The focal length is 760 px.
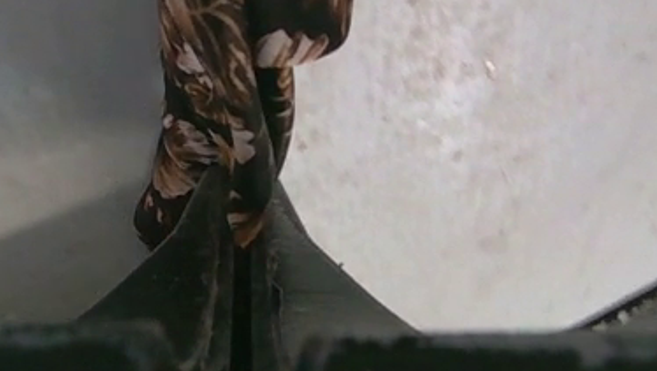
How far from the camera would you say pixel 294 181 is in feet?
0.587

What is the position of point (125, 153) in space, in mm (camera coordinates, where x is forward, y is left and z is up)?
(146, 40, 6)

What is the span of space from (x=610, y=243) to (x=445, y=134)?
0.458 ft

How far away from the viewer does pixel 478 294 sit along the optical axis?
27.9cm

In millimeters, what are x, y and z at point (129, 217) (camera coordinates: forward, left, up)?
(159, 43, -7)

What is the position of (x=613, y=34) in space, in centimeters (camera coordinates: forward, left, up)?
(20.2, -7.5, 4.0)

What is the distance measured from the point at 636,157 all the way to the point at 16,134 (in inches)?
8.12

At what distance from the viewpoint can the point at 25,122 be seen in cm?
12.8

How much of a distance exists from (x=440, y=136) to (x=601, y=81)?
55mm

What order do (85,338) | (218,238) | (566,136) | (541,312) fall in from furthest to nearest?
1. (541,312)
2. (566,136)
3. (218,238)
4. (85,338)

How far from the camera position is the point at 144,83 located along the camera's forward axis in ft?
0.446

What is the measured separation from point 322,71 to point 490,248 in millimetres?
123

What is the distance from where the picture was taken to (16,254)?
0.150m

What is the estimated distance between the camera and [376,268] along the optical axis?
0.749 ft

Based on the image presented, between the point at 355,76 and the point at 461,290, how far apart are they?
0.128m

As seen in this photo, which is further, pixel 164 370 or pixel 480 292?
pixel 480 292

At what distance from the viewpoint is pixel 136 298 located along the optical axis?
0.278 feet

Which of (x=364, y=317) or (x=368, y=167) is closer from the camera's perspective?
(x=364, y=317)

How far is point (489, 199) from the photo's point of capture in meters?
0.233

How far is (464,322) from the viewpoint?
0.290 metres

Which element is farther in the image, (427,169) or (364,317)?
(427,169)

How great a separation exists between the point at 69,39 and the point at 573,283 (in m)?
0.249

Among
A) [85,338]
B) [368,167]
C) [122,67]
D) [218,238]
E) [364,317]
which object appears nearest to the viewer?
[85,338]
